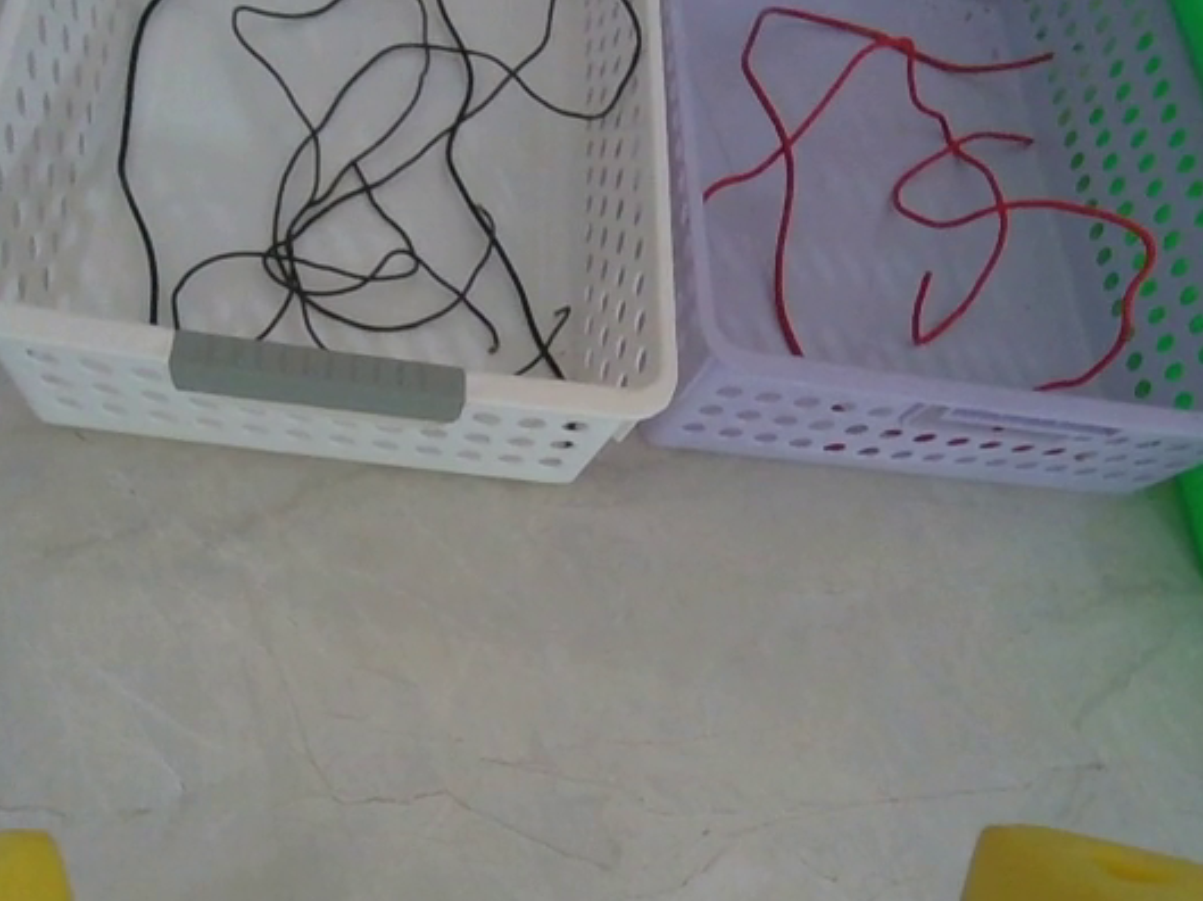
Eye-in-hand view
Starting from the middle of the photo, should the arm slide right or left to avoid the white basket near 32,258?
right
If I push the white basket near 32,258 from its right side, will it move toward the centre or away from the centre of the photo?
away from the centre
